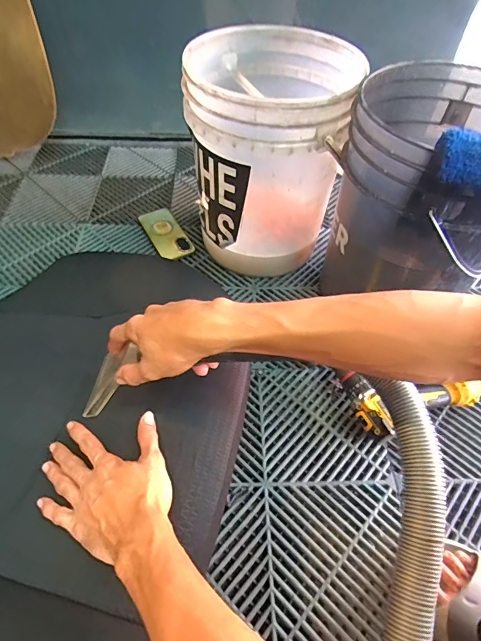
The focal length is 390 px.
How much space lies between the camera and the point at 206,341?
0.355 meters

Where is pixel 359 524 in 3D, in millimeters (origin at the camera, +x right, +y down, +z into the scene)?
(170, 292, 555)

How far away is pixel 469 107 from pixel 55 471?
2.666 feet

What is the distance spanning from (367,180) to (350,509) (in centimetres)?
47.2

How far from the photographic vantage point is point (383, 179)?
1.685ft

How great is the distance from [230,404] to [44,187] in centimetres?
85.1

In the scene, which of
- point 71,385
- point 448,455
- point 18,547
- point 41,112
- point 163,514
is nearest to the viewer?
point 163,514

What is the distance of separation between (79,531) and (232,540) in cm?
24.1

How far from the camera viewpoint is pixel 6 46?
0.847 m

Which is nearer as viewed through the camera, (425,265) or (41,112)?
(425,265)

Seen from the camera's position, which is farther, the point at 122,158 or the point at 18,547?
the point at 122,158

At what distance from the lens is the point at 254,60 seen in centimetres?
72.9

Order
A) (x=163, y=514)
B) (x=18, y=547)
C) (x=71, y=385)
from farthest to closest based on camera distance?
(x=71, y=385) > (x=18, y=547) > (x=163, y=514)

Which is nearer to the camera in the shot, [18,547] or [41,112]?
[18,547]

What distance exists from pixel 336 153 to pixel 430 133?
0.701 ft

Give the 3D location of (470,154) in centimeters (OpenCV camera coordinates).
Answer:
(23.7, -17.2, 40.1)

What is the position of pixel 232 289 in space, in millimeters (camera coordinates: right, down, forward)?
(-16, -65, 818)

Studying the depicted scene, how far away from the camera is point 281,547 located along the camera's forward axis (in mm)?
535

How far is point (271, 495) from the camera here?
0.578m

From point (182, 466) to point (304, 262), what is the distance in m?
0.557

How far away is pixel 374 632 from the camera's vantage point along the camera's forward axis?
484 millimetres

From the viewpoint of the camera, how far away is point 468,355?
0.318 m

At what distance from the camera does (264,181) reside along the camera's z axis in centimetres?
63.9
